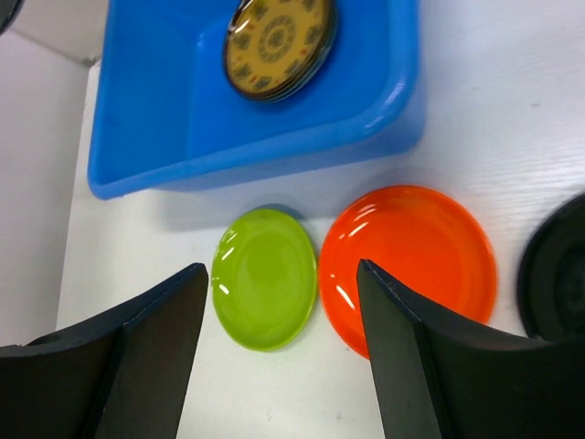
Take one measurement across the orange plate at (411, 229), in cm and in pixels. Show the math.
Actual span ≈ 14.8 cm
Opposite edges: (320, 288), (487, 239)
Span in pixels = sqrt((487 - 320)^2 + (288 - 239)^2) = 174 px
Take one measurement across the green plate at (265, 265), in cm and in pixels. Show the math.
Actual span ≈ 15.0 cm
Opposite edges: (264, 208), (264, 350)
Span in pixels = 350 - 208 = 142 px
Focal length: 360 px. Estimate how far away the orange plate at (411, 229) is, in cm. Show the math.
Depth = focal length * actual span / span in pixels = 360 * 14.8 / 174 = 30.6 cm
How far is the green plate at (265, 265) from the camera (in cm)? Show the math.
Depth = focal length * actual span / span in pixels = 360 * 15.0 / 142 = 38.0 cm
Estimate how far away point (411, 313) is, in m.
0.089
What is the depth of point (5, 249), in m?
0.717
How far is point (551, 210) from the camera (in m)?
0.254
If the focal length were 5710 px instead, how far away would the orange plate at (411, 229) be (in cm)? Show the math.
Depth = focal length * actual span / span in pixels = 5710 * 14.8 / 174 = 485.7 cm
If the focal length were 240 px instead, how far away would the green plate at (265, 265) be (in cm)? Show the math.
Depth = focal length * actual span / span in pixels = 240 * 15.0 / 142 = 25.4 cm
